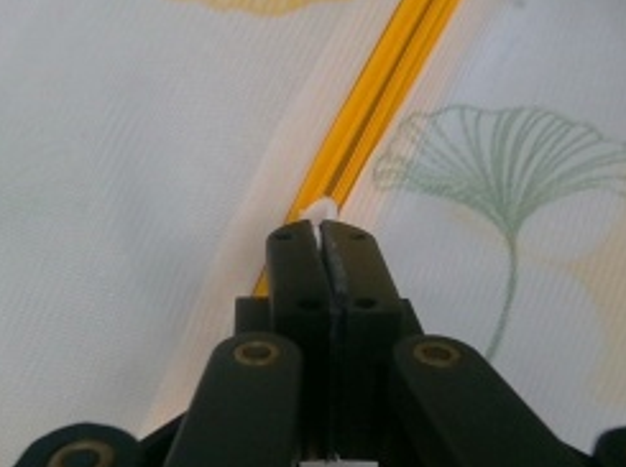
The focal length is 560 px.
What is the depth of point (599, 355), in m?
0.119
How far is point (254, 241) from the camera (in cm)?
11.5
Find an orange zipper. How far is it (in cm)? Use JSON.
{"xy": [384, 85], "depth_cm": 12.5}
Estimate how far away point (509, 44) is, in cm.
13.1
